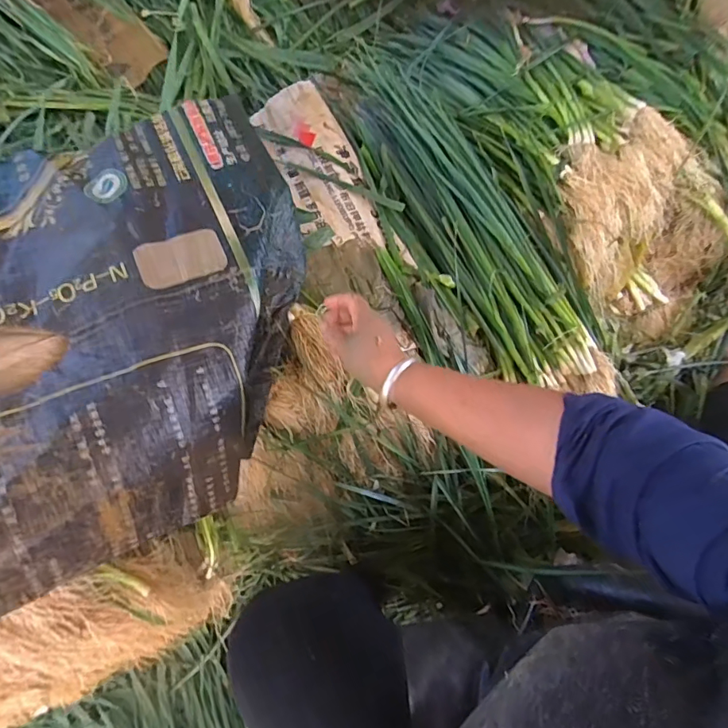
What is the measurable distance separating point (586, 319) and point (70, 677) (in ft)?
2.632

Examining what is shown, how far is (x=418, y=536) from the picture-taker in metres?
0.714

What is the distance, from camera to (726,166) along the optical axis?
741mm

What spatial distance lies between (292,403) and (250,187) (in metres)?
0.275

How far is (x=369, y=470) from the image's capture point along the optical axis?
65.4cm

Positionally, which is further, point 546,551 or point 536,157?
point 536,157

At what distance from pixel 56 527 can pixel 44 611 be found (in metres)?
0.116

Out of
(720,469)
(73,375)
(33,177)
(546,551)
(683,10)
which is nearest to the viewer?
(720,469)

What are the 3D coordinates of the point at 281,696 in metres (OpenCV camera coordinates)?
(-0.072, 0.290, 0.407)

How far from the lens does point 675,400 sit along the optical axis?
799 mm

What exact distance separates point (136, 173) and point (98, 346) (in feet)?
0.733

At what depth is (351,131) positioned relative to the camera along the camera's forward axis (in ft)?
2.604

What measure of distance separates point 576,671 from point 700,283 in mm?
853

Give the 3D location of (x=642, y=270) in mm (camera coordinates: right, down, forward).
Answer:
(472, -158, 790)

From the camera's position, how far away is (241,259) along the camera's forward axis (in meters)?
0.543

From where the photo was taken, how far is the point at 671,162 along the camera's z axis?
717mm

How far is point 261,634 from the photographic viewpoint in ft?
1.423

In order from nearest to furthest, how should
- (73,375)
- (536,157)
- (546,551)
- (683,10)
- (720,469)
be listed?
(720,469) → (73,375) → (546,551) → (536,157) → (683,10)

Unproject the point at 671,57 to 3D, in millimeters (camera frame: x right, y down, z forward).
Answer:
(514, -513, 780)

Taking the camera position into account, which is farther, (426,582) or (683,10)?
(683,10)

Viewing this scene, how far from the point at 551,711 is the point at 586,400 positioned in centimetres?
19.9

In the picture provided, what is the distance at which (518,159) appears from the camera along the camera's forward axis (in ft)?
2.496

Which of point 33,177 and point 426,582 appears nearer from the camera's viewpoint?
point 33,177
